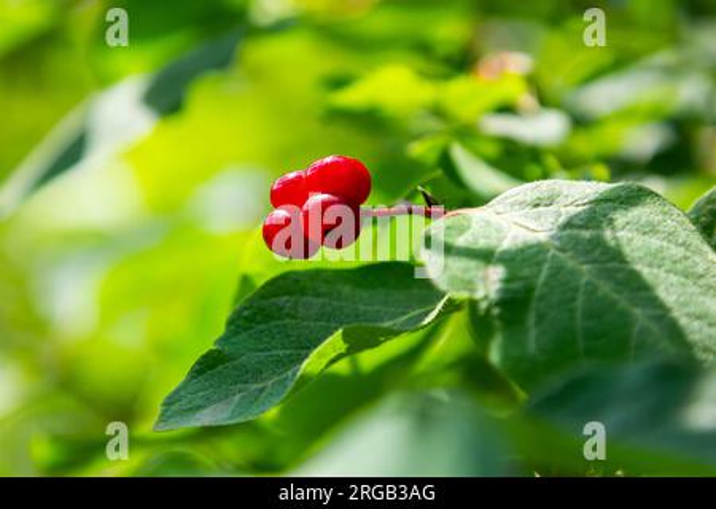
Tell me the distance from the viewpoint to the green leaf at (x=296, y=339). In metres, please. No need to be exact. 0.20 m.
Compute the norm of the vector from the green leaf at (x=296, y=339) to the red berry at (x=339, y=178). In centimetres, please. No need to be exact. 3 cm.
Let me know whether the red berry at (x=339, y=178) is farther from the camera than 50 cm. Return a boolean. False
